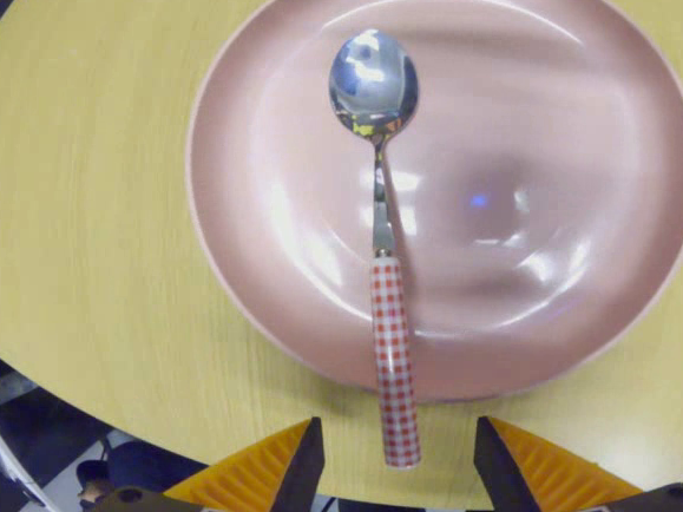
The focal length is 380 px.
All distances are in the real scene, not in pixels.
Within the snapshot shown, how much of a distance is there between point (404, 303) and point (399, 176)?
56 millimetres

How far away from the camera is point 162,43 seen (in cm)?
16.4

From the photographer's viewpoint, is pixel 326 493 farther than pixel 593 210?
Yes

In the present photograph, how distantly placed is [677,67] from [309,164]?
0.622 feet

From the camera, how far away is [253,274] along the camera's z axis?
0.144 m

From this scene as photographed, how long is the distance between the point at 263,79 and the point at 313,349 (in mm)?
126

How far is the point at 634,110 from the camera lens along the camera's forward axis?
0.110m

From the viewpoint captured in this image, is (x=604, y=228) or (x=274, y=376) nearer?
(x=604, y=228)

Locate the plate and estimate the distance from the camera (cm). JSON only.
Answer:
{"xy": [586, 69], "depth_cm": 11.5}

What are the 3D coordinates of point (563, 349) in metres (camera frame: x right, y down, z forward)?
(0.081, 0.040, 0.120)

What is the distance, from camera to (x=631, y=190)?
0.382ft

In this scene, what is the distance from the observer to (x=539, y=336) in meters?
0.128

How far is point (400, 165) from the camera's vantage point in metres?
0.142

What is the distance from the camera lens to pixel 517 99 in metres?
0.128

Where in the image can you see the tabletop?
[56,186]

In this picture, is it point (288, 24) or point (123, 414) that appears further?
point (123, 414)

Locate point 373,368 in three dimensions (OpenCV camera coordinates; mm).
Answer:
(11, 48, 136)

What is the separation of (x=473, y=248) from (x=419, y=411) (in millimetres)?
88

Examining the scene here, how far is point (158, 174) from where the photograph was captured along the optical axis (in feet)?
0.563
